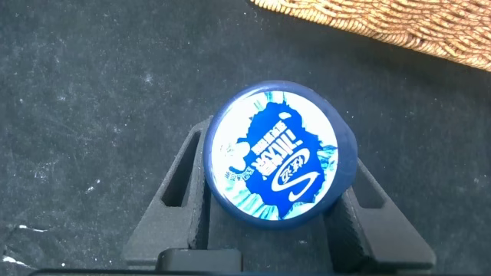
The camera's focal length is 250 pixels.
- Before the grasp: does the small blue jar fit within a 2 cm grip aperture?
- nope
